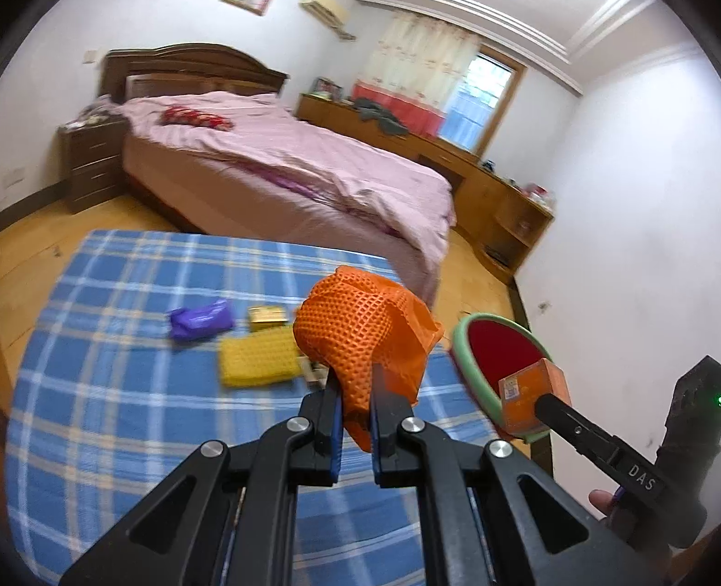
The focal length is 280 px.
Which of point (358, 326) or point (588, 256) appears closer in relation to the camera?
point (358, 326)

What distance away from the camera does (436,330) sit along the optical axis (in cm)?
14.3

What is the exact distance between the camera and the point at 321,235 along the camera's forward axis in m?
0.952

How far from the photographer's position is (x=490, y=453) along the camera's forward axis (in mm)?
63

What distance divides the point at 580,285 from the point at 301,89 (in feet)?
11.745

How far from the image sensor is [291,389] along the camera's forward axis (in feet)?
0.870

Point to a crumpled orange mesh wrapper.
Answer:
(363,334)

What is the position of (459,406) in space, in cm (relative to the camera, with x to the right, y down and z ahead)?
(12.7, 14.4, 32.5)

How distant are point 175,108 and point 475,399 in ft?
6.021

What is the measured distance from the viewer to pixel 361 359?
10.3cm

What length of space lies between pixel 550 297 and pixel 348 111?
2919 millimetres

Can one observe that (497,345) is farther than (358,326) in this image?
Yes

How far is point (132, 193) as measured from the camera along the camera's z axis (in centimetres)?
123.1

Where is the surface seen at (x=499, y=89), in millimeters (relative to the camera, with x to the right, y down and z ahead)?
(1739, -2552, 2524)

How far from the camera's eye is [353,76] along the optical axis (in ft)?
9.608

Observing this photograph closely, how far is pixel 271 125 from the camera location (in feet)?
5.468

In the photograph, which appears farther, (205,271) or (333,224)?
(333,224)

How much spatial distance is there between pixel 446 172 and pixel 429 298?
8.142ft

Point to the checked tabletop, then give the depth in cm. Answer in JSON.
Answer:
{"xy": [133, 408], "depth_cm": 17.4}
